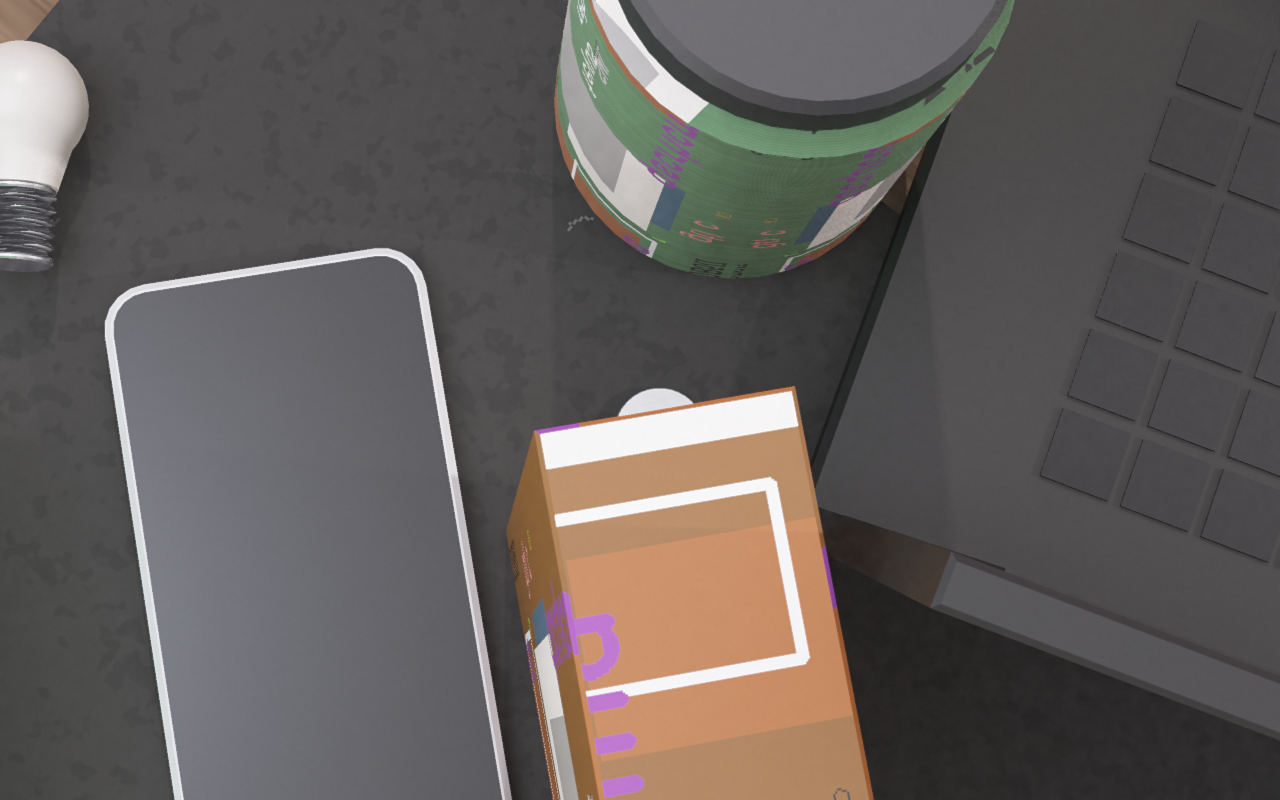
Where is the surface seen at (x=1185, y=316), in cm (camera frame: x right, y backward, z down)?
(12.1, -56.3, -1.9)

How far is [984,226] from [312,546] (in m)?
0.164

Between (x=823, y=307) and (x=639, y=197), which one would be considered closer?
(x=639, y=197)

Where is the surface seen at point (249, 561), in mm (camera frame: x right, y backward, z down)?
(-84, -544, 35)

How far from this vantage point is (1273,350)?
56.3cm

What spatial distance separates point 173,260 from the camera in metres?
0.560

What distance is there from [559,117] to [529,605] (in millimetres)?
114

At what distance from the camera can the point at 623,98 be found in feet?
1.529

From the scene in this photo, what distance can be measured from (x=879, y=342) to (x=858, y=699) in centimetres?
7.9

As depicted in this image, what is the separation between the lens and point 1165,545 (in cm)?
55.6

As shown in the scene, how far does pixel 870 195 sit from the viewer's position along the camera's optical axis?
50.9 cm

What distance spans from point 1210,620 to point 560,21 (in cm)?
19.7

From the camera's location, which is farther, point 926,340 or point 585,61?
point 926,340

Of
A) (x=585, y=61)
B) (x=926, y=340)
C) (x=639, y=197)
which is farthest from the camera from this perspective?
(x=926, y=340)

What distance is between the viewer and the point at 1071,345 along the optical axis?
0.561 m

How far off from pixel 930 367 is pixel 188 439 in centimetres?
16.3

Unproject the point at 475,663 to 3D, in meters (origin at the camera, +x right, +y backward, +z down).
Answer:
(-0.035, -0.545, 0.057)

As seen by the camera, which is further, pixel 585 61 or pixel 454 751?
pixel 454 751

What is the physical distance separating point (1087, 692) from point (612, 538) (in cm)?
21.5

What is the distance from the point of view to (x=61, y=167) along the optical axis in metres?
0.545

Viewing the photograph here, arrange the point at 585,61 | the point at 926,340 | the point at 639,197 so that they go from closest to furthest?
the point at 585,61 < the point at 639,197 < the point at 926,340

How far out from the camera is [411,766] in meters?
0.541

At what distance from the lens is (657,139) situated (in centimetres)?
47.0
